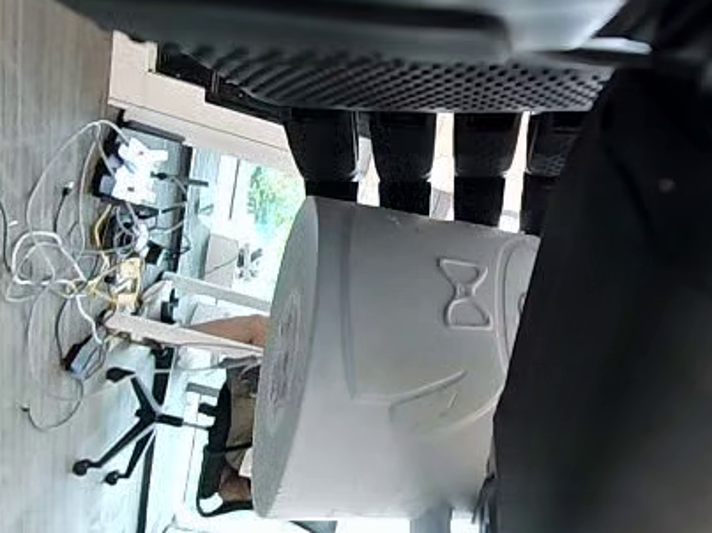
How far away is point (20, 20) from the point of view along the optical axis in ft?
4.01

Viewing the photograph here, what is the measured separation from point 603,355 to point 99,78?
5.617 feet

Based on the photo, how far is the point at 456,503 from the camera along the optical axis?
0.10 m

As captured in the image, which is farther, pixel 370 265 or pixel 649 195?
pixel 370 265

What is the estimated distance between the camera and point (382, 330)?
4.06 inches

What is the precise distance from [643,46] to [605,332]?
0.095 feet

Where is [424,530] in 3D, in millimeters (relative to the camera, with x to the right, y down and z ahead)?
(14, 51, 102)

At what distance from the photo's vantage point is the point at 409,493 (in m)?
0.10

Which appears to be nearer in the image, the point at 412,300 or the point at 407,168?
the point at 412,300

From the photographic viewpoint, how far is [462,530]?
10.1 centimetres

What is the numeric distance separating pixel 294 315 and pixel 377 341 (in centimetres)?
2.6

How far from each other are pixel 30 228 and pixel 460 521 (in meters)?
1.56

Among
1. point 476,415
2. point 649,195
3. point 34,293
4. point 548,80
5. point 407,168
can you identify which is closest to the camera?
point 649,195

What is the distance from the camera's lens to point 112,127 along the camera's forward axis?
64.76 inches

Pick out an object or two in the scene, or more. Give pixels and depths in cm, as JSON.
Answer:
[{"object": "cup", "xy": [384, 360], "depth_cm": 10.1}]

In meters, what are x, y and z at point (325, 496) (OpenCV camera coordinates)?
(-0.005, 0.045, 0.106)

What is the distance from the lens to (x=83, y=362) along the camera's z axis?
6.155 ft

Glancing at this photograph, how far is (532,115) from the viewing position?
113mm
